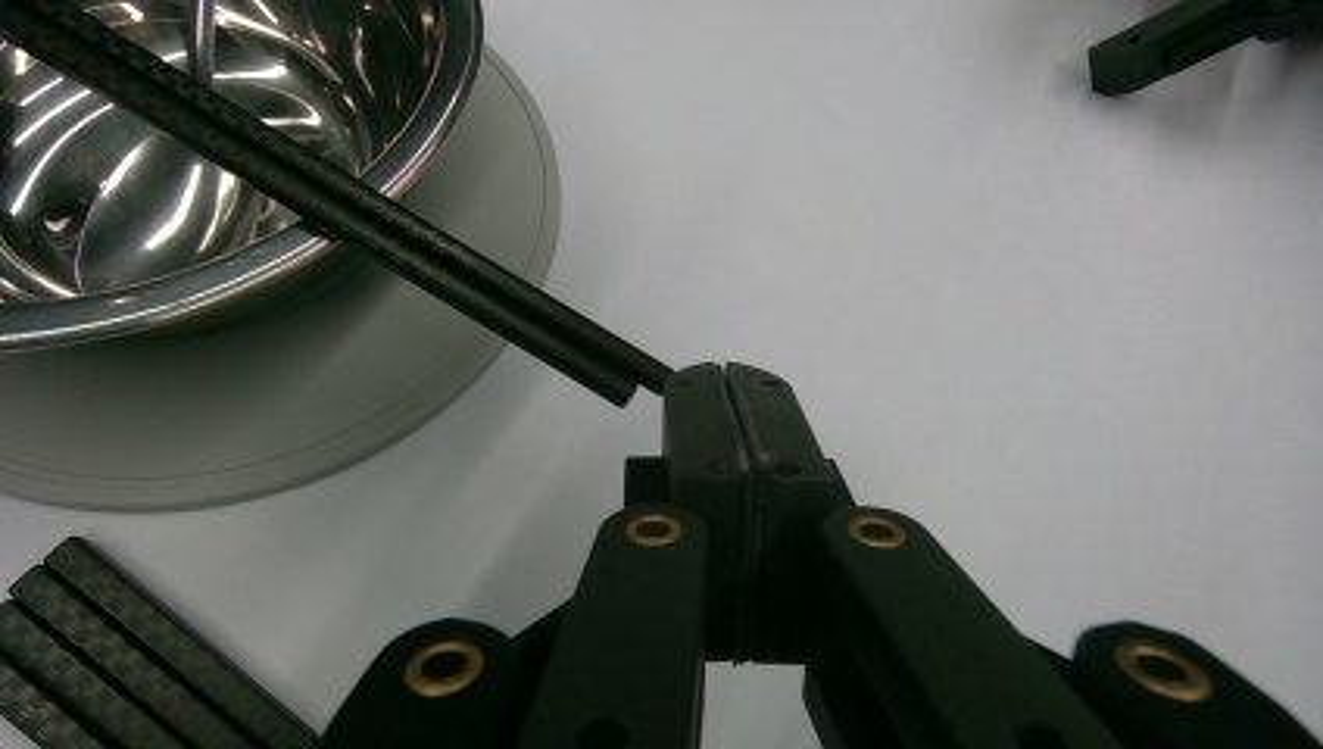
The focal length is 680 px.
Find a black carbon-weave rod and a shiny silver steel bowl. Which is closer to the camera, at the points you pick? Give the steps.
Black carbon-weave rod: at (391, 248), depth: about 10.5 cm
Shiny silver steel bowl: at (151, 191), depth: about 14.0 cm
Depths: 10.5 < 14.0
Answer: black carbon-weave rod
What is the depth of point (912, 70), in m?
0.225
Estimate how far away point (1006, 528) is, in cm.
15.7
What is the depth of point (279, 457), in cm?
13.7
